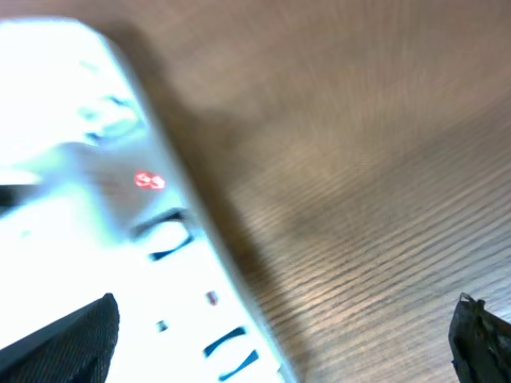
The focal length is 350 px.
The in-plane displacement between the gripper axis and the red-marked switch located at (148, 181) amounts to 5.6 centimetres to the left and 1.6 centimetres up.
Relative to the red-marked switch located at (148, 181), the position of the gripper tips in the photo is lower.
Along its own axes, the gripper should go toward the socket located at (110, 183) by 6.3 centimetres to the left and 2.2 centimetres up.
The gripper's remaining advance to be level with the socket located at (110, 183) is 4.0 centimetres.
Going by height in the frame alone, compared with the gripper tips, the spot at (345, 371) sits lower.
